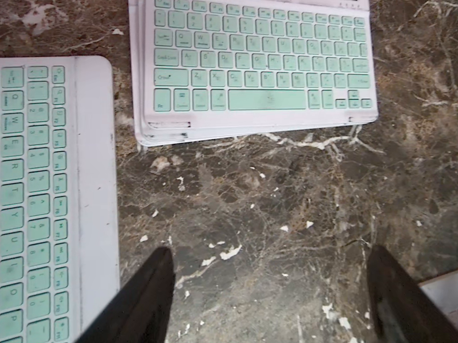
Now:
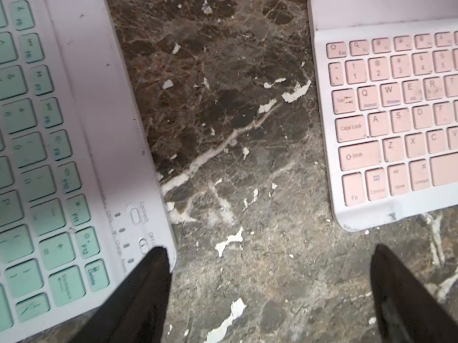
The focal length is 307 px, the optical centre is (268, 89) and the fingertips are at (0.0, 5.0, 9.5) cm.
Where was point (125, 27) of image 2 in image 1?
[125, 195]
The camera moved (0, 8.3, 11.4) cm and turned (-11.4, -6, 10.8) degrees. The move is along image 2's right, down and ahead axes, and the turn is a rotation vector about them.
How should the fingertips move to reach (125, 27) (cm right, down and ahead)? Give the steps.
Same point in image 1: (125, 195)
Lens distortion: small, but non-square pixels can throw off triangulation
Depth ≈ 17.7 cm
Right of the camera ≈ -8.2 cm
Down from the camera ≈ -3.3 cm
Offset = (right, down, depth) − fingertips = (-8.2, -3.3, 17.7) − (0.0, 5.0, 9.5) = (-8.2, -8.3, 8.2) cm
Between the fingers? no
